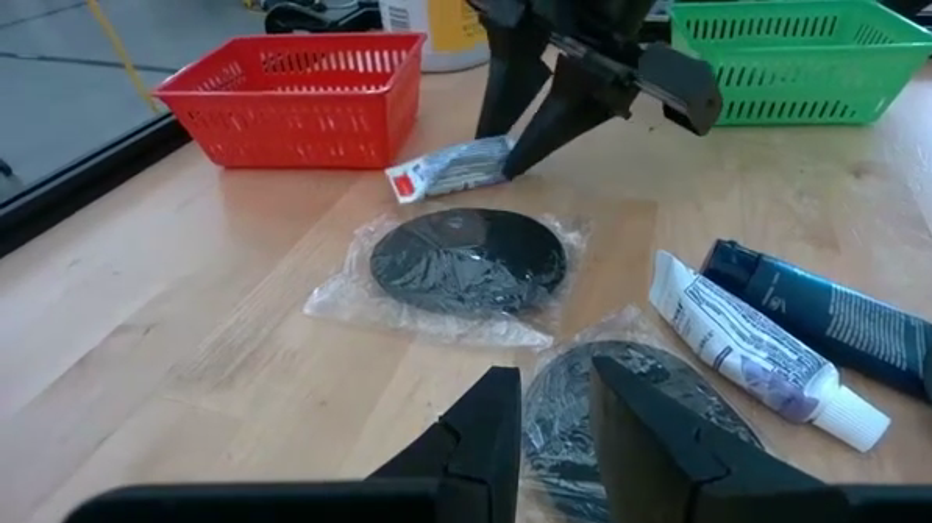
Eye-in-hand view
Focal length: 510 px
To keep the dark blue tube at (835, 319) in view, which half of the photo should you cover, the right or left?
A: left B: right
Answer:
A
In a vertically flipped version of this photo, is the white tube at (750, 352) on the left or right?
A: left B: right
Answer:
B
If the robot shifts sideways to the camera's right, does it go away from or toward the dark blue tube at (835, 319)?
A: away from B: toward
Answer:
B
To centre the white tube at (750, 352) in the photo, should the white tube at (750, 352) be slid left or right, as seen from the camera?
A: right B: left
Answer:
B
